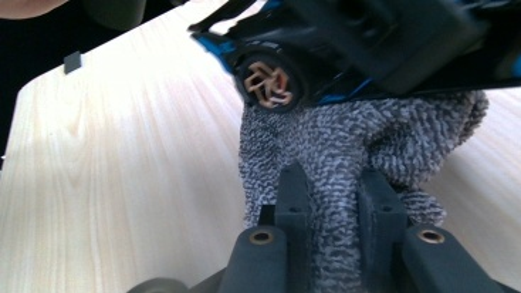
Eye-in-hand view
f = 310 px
To set a sponge in the opposite half of the image from the part of the grey knitted cloth at [395, 135], should the robot put it in the left or right half?
left
If this photo were printed mirror-reversed across a two-page spread, which page would the grey knitted cloth at [395, 135] be on, left or right?
left
